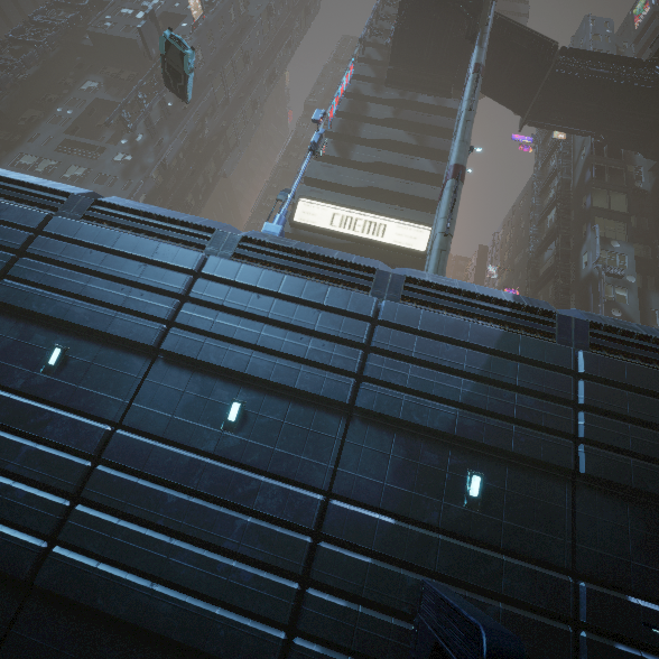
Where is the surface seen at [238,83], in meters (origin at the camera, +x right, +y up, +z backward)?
(-12.24, 32.88, -47.85)

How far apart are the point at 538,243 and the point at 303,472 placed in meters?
34.1

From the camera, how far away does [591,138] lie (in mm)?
31503

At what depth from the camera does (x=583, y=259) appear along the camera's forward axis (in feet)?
88.9

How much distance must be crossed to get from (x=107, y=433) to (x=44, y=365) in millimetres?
3113

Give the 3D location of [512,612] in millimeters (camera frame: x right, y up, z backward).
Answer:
(4052, -6267, -7969)

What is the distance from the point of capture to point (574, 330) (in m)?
11.5

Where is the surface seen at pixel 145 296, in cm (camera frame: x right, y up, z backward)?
(-583, 104, -1130)

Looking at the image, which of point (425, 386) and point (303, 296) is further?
point (303, 296)

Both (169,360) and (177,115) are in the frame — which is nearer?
(169,360)

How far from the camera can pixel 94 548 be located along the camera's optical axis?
27.4ft

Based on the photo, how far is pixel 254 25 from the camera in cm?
4469

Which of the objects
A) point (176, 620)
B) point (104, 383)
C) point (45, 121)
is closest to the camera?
point (176, 620)

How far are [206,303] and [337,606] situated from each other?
8.74 m

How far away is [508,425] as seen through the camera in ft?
31.9

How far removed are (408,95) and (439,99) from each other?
9.83 feet

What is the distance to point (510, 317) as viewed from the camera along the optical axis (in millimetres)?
11642

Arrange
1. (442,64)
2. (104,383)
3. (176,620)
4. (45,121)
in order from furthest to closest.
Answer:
(45,121), (442,64), (104,383), (176,620)

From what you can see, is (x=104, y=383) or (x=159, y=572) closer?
(x=159, y=572)

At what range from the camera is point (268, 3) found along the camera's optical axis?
154 ft

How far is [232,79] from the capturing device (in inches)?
1724

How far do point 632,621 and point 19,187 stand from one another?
22963 millimetres

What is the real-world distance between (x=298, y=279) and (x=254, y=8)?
5344 cm
